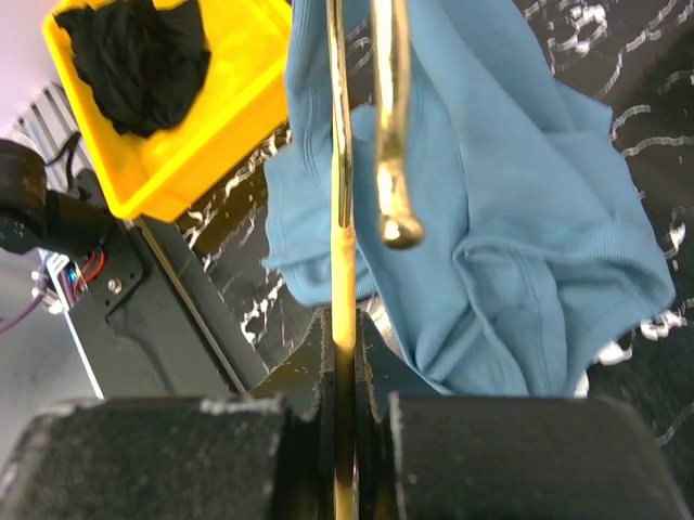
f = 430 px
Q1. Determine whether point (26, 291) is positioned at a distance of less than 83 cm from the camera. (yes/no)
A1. yes

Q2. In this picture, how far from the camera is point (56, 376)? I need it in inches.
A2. 17.7 in

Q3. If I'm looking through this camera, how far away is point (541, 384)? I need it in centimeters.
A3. 26.3 cm

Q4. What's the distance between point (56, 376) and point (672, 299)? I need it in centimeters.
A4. 55.7 cm

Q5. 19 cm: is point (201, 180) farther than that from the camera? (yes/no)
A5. yes

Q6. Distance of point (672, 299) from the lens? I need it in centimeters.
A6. 25.9 cm

